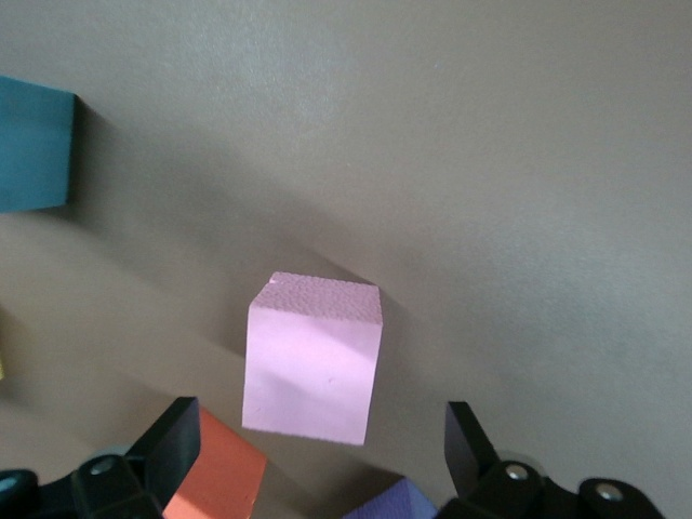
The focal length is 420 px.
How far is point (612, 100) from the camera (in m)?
0.213
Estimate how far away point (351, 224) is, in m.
0.232
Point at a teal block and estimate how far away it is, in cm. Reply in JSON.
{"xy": [36, 140], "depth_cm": 20.0}
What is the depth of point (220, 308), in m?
0.246
